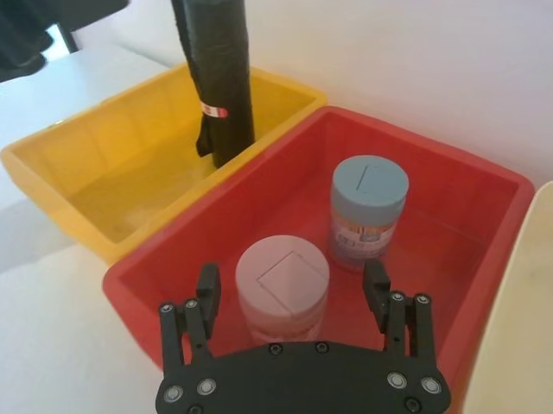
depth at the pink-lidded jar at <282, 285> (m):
0.170
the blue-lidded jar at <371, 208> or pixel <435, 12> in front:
blue-lidded jar at <371, 208>
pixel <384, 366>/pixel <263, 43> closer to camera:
pixel <384, 366>
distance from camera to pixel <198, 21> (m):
0.229
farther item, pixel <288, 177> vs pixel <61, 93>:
pixel <61, 93>
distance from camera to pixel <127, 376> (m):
0.226
